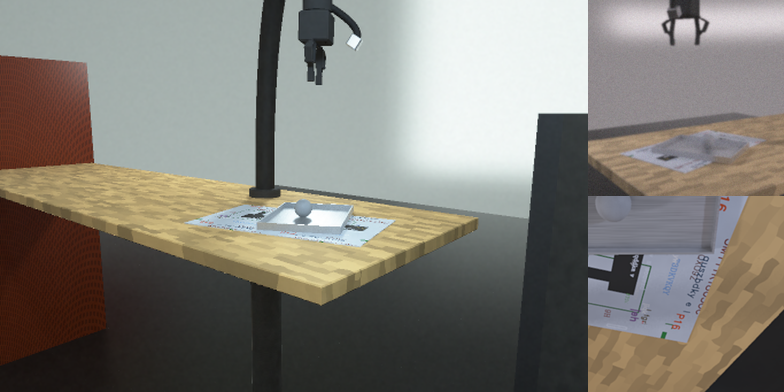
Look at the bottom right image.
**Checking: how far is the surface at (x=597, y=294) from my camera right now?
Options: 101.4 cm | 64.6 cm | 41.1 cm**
41.1 cm

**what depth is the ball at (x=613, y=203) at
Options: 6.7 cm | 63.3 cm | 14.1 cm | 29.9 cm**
29.9 cm

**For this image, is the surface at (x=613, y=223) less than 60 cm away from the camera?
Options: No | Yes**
Yes

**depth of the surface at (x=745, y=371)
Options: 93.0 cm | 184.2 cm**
184.2 cm

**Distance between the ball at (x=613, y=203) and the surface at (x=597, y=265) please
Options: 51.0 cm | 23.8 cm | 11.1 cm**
11.1 cm

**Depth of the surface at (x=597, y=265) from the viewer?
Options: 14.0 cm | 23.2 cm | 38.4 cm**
38.4 cm

